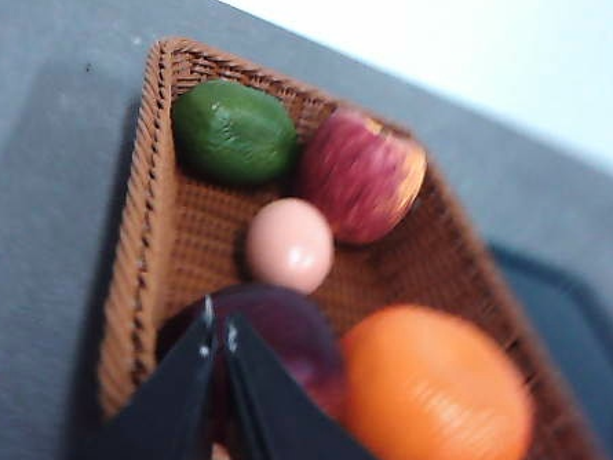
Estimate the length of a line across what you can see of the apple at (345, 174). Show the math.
Real size: about 6.8 cm
Opposite edges: (303, 153), (410, 208)
Size in pixels = sqrt((410 - 303)^2 + (208 - 153)^2) = 120 px
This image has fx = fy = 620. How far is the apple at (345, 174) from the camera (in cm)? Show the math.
Distance = focal length * real size / size in pixels = 620 * 6.8 / 120 = 35.1 cm
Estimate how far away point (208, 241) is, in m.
0.33
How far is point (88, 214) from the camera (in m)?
0.32
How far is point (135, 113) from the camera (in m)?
0.42
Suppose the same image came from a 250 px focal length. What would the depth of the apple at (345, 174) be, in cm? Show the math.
Distance = focal length * real size / size in pixels = 250 * 6.8 / 120 = 14.2 cm
